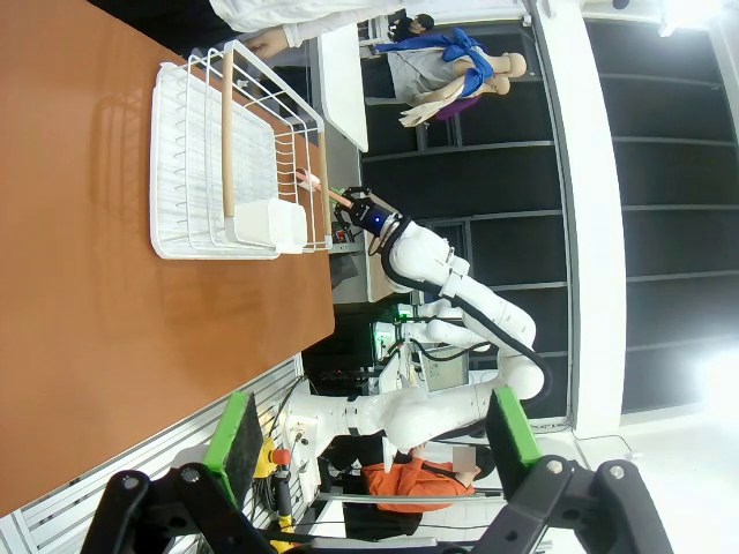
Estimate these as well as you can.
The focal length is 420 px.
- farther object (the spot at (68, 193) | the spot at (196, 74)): spot at (196, 74)
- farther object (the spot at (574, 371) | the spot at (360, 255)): spot at (574, 371)
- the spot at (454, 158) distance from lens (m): 4.2
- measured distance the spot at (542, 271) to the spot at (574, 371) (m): 1.1
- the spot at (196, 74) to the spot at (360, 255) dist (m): 1.8
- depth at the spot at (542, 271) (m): 4.1
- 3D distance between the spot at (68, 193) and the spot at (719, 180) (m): 5.3
